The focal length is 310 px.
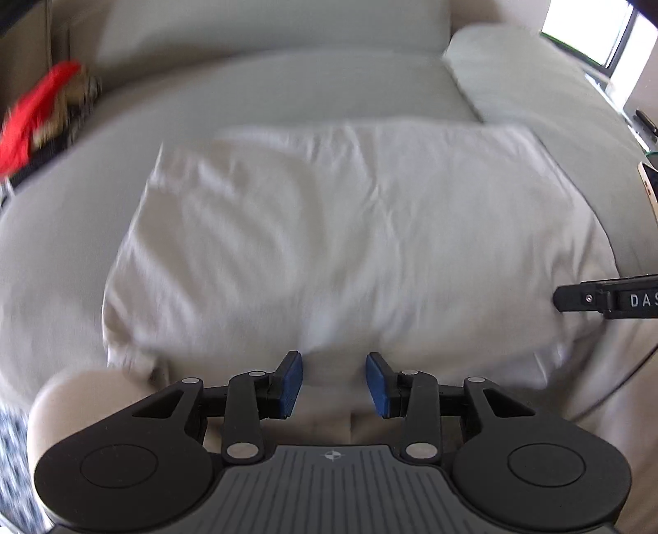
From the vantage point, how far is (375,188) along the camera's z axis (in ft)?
0.741

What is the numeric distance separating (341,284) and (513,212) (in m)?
0.161

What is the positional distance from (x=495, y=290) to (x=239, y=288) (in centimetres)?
16.1

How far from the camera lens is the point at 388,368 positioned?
0.392 feet

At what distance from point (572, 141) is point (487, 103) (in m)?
0.138

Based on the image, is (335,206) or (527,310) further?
(335,206)

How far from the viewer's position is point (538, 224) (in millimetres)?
208

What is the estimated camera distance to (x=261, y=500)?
43 mm

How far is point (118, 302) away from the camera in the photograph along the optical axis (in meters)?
0.163

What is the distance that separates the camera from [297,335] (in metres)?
0.162

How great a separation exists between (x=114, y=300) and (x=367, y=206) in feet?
0.630

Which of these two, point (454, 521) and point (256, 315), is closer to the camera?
point (454, 521)

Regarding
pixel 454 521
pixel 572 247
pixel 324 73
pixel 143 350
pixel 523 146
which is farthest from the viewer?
pixel 324 73

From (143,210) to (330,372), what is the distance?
19.7 cm

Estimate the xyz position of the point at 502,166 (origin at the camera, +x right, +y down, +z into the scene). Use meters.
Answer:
(0.170, -0.119, 0.252)

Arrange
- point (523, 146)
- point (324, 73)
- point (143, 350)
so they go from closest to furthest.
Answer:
point (143, 350), point (523, 146), point (324, 73)

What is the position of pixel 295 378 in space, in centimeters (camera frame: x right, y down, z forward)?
(-1.6, 4.0, 12.1)

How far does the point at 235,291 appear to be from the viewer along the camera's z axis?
6.82 inches

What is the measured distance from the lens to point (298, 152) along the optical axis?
0.834ft

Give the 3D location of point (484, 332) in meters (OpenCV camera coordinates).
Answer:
(0.091, 0.029, 0.163)

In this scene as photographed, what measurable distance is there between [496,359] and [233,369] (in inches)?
6.09

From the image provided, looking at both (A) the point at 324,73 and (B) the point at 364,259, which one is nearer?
(B) the point at 364,259

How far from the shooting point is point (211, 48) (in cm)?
41.2
